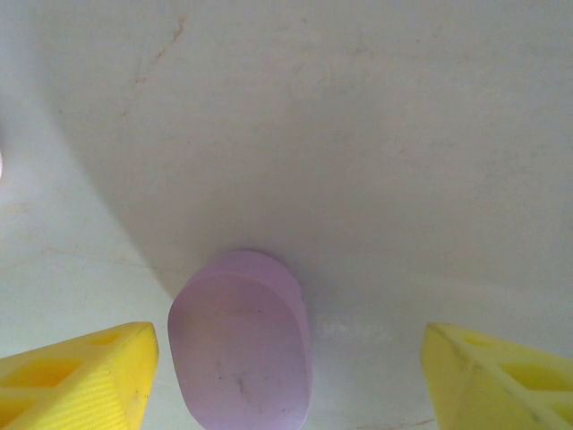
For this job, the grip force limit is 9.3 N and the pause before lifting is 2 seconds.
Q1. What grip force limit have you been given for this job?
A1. My grip force limit for this job is 9.3 N.

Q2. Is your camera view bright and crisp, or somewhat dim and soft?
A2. The view is somewhat dim and soft, with a shadow across part of it.

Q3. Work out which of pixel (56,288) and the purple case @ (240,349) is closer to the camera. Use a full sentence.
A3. Of pixel (56,288) and the purple case @ (240,349), the lower depth value goes to the purple case @ (240,349).

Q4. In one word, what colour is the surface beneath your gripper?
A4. Grey

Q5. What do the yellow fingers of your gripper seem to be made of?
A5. Ribbed plastic or rubber

